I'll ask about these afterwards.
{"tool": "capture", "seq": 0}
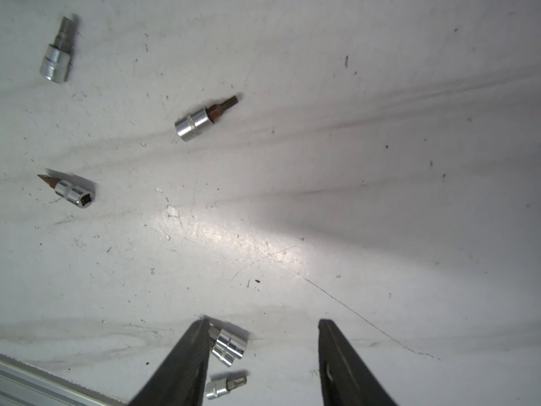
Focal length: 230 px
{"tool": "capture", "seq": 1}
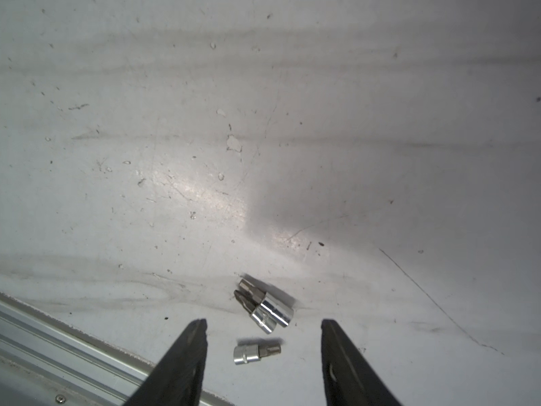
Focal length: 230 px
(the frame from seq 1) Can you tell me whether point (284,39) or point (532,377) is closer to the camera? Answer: Point (284,39)
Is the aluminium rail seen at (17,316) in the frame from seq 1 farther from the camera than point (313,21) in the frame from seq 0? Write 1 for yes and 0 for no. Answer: 1
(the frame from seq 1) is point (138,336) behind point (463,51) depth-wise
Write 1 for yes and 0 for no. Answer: 1
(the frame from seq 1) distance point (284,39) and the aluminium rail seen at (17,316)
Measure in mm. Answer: 279 mm
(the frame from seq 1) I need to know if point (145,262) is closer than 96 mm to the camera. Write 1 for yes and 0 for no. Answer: 0
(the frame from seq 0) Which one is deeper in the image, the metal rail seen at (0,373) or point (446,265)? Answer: The metal rail seen at (0,373)
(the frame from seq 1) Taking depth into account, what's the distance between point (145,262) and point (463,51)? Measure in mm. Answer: 196 mm
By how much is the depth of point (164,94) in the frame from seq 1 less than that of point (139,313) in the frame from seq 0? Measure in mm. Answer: 55 mm
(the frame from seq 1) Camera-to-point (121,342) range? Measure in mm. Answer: 176 mm
